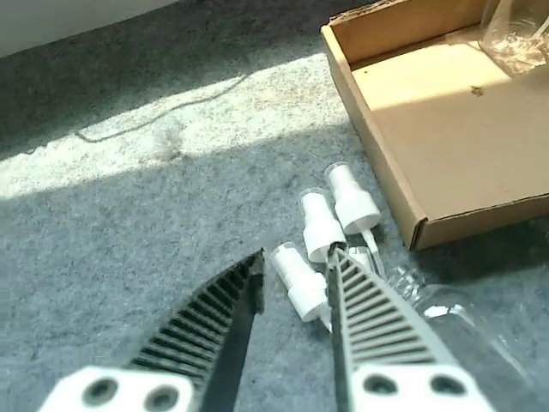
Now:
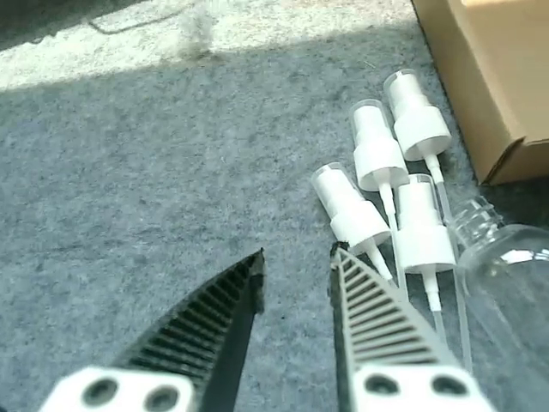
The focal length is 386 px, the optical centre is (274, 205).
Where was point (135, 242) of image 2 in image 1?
[121, 325]
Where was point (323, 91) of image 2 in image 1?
[277, 180]
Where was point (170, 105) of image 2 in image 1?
[149, 201]
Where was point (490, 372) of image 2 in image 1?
out of view
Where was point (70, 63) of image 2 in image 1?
[60, 170]
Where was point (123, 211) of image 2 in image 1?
[110, 298]
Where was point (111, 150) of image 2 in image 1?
[97, 244]
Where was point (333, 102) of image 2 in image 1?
[285, 189]
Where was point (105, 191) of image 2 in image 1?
[93, 281]
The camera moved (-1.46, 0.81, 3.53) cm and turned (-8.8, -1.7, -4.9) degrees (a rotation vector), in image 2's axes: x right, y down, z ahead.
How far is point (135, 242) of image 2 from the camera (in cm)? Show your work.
Same point in image 1: (121, 325)
Lens distortion: small
Without the rotation = (121, 325) rotated by (8.8, 1.7, 4.9) degrees = (132, 249)
Shift in y = 249 - 242 = 7 px, too small to triangulate
Depth by eye ≈ 20.9 cm
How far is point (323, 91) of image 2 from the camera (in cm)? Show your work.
Same point in image 1: (277, 180)
Lens distortion: small
Without the rotation = (277, 180) rotated by (8.8, 1.7, 4.9) degrees = (293, 120)
Shift in x = 293 - 323 = -30 px
Pixels from centre = 293 - 274 = 19 px
Depth = (focal length · move right - pixels from centre · move ahead) / shift = (386 · (-1.46) - 19 · 3.53) / (-30) = (-563.56 - 67.07) / (-30) = -630.63 / (-30) = 21.0 cm
